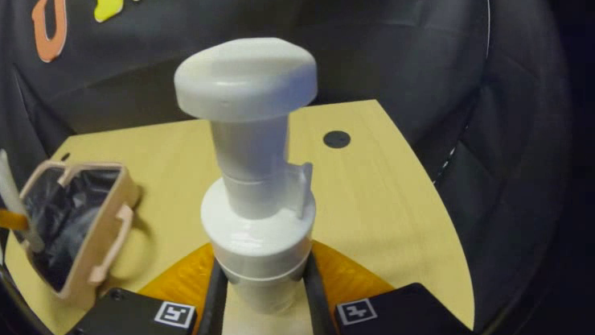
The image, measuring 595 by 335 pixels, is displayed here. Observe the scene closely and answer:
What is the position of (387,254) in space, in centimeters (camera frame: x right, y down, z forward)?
(12.8, 13.8, 33.9)

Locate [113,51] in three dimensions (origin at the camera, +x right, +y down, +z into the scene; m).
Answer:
(-0.464, -0.333, 0.496)

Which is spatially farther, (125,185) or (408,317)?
(125,185)

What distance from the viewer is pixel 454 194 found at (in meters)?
0.914

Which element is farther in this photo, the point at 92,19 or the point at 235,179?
the point at 92,19

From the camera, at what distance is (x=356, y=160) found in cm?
48.5

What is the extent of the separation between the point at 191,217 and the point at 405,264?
35.2 centimetres

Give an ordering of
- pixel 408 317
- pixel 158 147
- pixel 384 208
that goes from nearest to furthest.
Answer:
pixel 408 317 → pixel 384 208 → pixel 158 147

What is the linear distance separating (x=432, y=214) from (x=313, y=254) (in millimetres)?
321

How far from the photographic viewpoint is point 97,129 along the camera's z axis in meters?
0.679

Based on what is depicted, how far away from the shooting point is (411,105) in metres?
0.691

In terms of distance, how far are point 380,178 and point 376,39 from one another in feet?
1.214

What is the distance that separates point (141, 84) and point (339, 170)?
1.843 ft

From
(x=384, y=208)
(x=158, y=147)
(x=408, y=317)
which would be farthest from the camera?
(x=158, y=147)

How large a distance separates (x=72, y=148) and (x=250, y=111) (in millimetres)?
936

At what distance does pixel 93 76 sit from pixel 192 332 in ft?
2.579

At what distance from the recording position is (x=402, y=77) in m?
0.621

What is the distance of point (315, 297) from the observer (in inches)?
3.84

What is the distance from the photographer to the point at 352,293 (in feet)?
0.316

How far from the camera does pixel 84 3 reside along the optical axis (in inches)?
14.44

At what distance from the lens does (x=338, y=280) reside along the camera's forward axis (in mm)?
108

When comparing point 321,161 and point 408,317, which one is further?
point 321,161

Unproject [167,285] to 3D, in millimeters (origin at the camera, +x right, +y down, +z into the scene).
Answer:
(-54, 60, 94)
